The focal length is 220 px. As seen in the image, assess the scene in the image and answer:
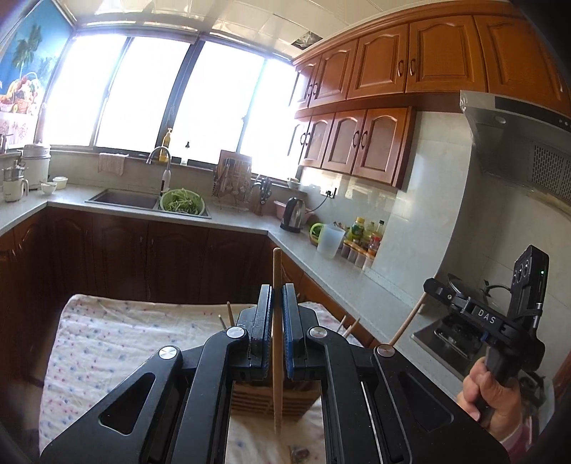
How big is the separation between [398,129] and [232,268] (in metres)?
1.245

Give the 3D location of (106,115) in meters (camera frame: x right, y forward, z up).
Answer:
(-1.422, 1.251, 1.010)

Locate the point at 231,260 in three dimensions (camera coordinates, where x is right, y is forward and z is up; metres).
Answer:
(-0.267, 1.350, -0.164)

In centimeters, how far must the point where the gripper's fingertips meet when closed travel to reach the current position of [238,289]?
137.9

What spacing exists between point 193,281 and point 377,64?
167.8cm

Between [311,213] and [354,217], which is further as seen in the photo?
[311,213]

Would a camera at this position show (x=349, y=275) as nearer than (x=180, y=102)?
Yes

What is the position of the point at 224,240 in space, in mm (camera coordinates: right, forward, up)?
(-296, 1285, -34)

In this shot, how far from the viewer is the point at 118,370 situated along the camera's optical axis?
0.287 m

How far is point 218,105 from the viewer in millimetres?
1635

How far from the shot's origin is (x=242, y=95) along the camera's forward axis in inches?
66.25

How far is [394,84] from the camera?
745 mm

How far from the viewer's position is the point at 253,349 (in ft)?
0.232

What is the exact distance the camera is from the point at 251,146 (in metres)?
1.880

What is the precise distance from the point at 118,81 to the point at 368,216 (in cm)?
228.6

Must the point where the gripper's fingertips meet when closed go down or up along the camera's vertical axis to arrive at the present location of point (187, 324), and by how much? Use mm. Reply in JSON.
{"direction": "down", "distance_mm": 190}

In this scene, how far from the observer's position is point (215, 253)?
1.291m

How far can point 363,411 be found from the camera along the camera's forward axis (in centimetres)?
3.9

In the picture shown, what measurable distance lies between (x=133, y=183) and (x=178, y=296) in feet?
2.969

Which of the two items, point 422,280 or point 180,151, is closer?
point 422,280

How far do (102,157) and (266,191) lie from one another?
1.342 m

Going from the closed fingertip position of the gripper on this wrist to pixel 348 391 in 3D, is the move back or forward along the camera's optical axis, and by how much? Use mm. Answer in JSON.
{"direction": "back", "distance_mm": 84}

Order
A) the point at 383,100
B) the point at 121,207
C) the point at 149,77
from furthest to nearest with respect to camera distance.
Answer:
the point at 149,77, the point at 121,207, the point at 383,100

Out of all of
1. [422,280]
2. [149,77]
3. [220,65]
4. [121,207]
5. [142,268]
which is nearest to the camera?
[422,280]

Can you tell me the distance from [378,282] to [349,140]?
2.730 ft

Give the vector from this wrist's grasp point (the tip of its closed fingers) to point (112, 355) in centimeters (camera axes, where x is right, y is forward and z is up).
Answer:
(-33.6, 18.1, -21.6)

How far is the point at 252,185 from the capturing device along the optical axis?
164.2 cm
